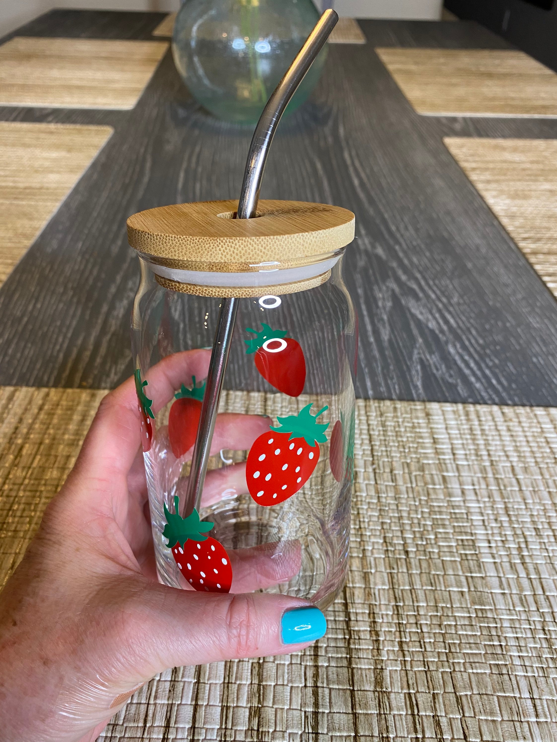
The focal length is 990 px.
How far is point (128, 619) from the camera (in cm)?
32.1
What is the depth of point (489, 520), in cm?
42.1
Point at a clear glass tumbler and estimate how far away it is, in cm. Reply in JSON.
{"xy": [259, 394], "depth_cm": 38.5}
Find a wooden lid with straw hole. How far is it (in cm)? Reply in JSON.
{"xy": [239, 236], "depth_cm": 29.9}
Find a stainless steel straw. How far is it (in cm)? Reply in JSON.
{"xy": [247, 214], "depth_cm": 32.6}
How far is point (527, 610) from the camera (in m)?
0.381
